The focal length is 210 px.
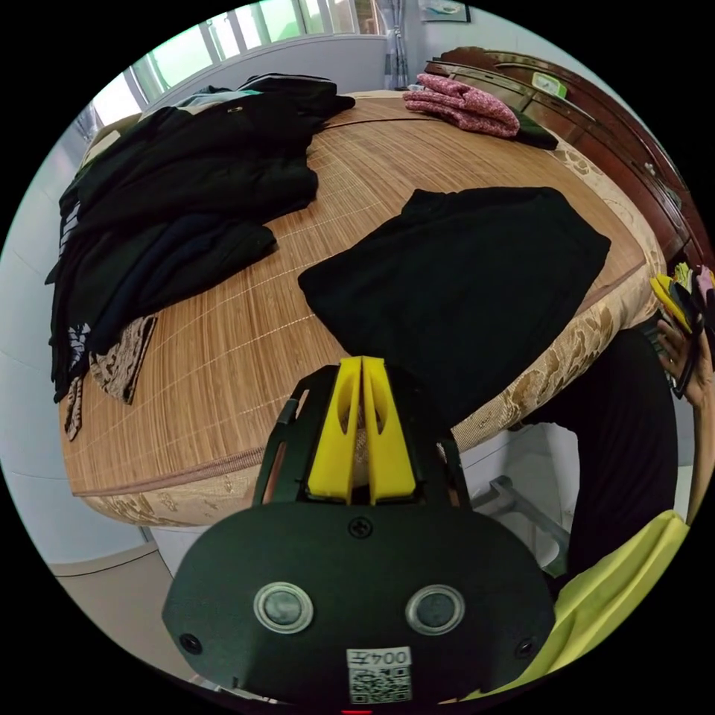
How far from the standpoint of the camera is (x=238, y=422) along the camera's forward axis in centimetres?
18.9

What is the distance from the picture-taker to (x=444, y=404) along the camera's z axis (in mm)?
175

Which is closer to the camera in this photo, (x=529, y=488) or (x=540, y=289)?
(x=540, y=289)

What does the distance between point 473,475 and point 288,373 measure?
2.688 ft

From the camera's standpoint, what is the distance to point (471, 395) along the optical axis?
0.174m

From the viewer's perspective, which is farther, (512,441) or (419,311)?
(512,441)

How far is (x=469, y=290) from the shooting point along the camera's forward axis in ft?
0.642

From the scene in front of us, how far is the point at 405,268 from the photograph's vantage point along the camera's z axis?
21.1 centimetres

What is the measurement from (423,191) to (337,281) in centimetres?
20.2

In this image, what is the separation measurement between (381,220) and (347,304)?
15.3cm

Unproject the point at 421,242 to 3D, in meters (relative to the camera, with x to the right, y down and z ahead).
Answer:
(0.074, -0.142, 0.217)

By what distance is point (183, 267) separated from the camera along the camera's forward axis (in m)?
0.226

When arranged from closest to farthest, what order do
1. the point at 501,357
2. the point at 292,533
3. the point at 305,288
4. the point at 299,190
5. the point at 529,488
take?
the point at 292,533 < the point at 501,357 < the point at 305,288 < the point at 299,190 < the point at 529,488

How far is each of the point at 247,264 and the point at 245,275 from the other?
16mm

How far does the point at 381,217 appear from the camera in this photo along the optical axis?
25.2 cm

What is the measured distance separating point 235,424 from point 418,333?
0.667ft

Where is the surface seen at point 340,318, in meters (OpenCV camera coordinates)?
(-0.018, -0.045, 0.204)

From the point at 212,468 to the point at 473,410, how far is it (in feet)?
0.902

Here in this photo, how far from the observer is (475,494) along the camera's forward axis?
2.154ft

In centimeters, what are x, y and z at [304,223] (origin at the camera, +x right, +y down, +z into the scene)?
(-8.1, -20.7, 26.3)

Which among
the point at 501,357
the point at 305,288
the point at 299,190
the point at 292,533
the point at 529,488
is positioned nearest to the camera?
the point at 292,533

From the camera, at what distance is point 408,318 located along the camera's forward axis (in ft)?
0.642

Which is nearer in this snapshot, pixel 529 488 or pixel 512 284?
pixel 512 284
